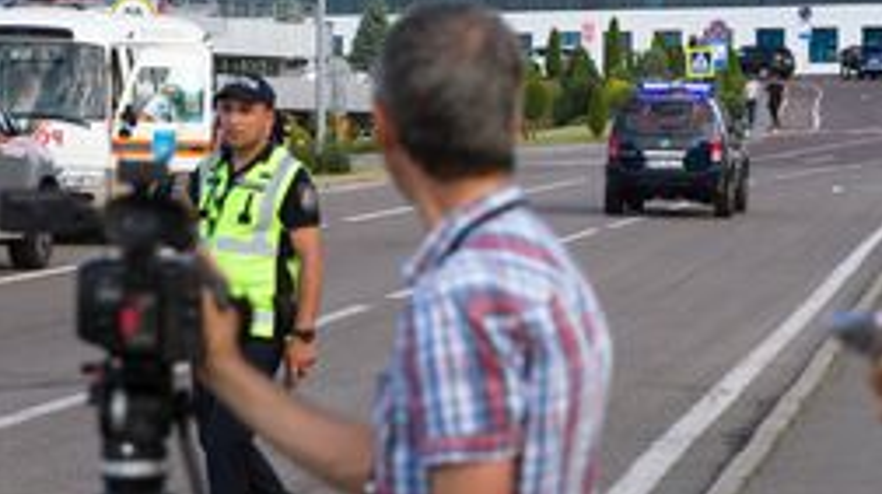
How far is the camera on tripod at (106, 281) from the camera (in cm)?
391.0
